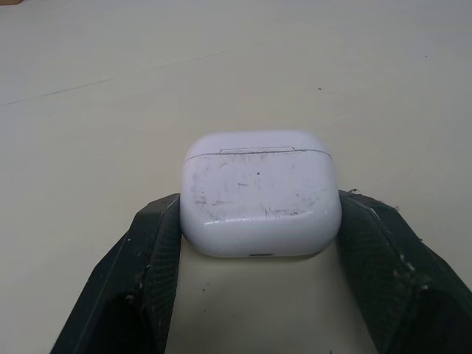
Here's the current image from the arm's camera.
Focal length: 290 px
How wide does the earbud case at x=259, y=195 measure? 4.9 cm
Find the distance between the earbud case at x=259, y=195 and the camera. 8.7 cm
